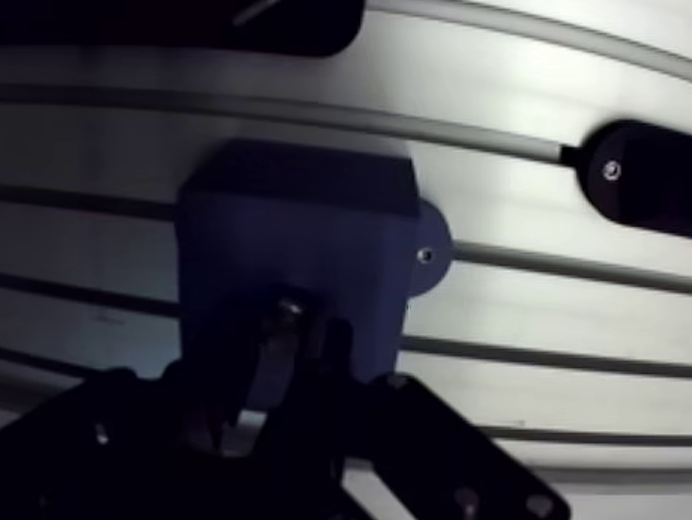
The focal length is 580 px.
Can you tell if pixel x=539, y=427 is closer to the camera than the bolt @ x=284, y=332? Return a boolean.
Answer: false
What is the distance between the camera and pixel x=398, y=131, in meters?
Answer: approximately 0.233 m
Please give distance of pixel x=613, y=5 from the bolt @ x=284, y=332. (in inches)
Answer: approximately 7.0 in
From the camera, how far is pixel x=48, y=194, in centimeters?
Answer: approximately 25.4 cm
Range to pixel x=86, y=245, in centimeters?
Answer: approximately 25.8 cm
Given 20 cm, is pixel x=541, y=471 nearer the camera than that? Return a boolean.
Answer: false
